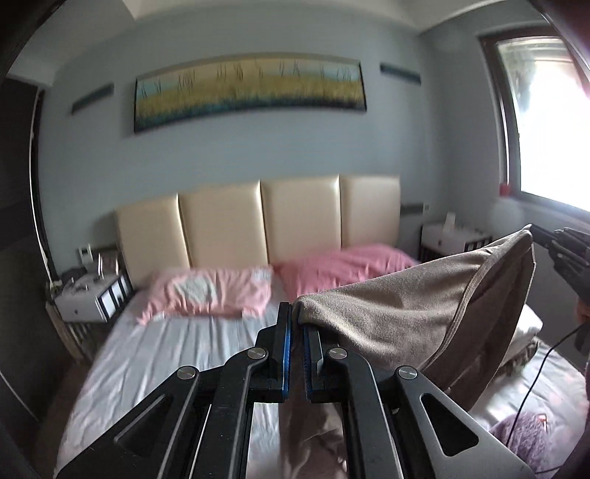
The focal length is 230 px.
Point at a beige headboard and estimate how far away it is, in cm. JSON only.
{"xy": [259, 223], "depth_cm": 125.1}
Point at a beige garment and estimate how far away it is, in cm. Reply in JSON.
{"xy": [445, 316], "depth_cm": 12.2}
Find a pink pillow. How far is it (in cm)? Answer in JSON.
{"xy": [336, 268], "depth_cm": 109.1}
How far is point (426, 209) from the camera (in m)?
1.607
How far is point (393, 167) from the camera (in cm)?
143.9
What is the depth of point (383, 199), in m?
1.397
